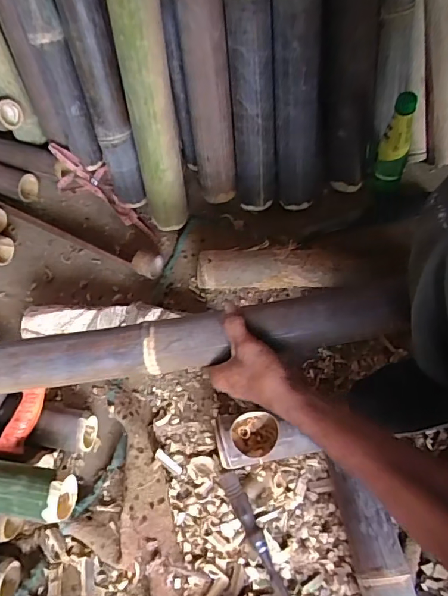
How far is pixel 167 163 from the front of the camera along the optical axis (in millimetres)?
758

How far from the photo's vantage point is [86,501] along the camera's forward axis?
67.3 centimetres

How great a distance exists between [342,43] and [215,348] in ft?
1.637

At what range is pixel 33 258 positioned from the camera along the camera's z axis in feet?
2.909

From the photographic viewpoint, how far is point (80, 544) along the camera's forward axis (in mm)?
641

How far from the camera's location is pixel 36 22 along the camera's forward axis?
2.473 feet

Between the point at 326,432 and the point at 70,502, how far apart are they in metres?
0.398

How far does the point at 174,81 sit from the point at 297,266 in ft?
1.262

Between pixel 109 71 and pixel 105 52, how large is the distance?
0.028 metres

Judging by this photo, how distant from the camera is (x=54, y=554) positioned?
64.3 centimetres

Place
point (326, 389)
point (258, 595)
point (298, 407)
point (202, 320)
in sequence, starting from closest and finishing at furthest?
point (298, 407) → point (202, 320) → point (258, 595) → point (326, 389)

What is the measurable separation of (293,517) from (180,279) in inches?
16.76

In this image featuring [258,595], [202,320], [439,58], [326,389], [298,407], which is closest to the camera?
[298,407]

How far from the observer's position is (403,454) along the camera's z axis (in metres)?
0.423

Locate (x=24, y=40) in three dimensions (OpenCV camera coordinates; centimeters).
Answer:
(-34.6, -44.7, 79.0)

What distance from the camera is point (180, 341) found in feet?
1.764

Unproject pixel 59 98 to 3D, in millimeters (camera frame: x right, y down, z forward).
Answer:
(-295, -360, 822)

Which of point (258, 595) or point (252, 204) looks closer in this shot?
point (258, 595)

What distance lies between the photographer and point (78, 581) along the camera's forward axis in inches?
24.66

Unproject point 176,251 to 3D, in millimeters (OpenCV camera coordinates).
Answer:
(-89, -87, 851)

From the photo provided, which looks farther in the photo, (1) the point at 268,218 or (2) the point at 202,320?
(1) the point at 268,218

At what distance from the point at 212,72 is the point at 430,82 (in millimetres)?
408

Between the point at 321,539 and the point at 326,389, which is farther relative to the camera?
the point at 326,389
